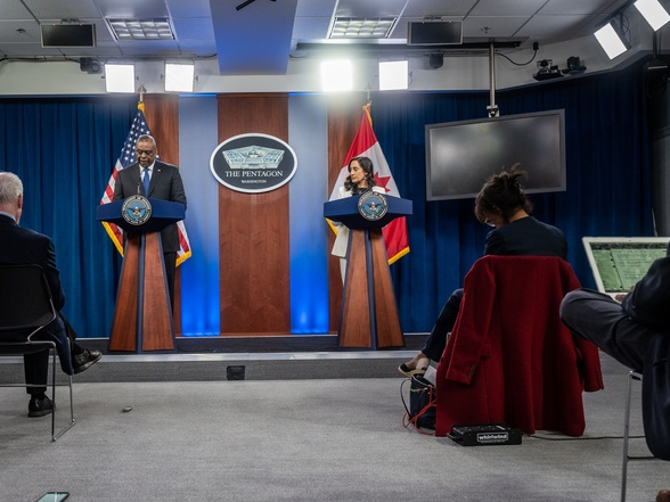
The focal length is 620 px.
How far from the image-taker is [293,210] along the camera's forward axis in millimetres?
7295

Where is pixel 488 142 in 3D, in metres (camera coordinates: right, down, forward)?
(1.59, -1.13, 6.96)

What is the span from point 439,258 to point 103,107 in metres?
4.33

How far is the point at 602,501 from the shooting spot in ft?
6.61

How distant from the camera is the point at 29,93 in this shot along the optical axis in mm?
6873

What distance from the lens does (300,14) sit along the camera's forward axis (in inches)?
241

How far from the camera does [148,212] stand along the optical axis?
447 centimetres

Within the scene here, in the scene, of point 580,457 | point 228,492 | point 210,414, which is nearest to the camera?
point 228,492

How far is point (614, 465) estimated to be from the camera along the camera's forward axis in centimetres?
244

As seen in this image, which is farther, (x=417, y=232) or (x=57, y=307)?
(x=417, y=232)

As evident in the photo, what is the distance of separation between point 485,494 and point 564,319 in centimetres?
62

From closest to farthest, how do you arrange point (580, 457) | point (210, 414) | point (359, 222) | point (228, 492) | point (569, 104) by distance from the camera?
point (228, 492), point (580, 457), point (210, 414), point (359, 222), point (569, 104)

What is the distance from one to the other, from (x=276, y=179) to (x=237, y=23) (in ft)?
6.55

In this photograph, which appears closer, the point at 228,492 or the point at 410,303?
the point at 228,492

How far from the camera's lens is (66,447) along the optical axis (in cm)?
251

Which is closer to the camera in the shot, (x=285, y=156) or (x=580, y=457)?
(x=580, y=457)

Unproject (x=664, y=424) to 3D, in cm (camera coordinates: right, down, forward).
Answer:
(78, 42, 158)

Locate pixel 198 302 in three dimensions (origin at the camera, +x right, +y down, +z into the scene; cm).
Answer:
(-159, 60, 704)

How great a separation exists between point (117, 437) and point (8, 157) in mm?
5441

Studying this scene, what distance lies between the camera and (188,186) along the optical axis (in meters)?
7.10

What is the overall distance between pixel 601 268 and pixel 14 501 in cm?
326

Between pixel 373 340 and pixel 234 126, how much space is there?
331 centimetres

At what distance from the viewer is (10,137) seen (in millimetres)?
6934
